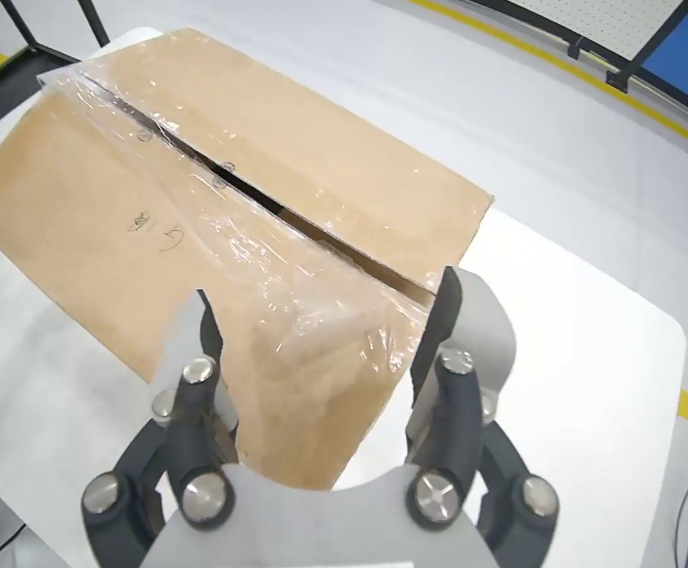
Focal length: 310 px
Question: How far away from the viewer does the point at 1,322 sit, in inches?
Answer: 12.7 in.

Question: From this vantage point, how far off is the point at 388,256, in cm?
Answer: 20.4 cm.

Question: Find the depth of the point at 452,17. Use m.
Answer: 1.705 m.

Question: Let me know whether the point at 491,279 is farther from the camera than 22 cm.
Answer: Yep.

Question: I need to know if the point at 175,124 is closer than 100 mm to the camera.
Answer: Nope.

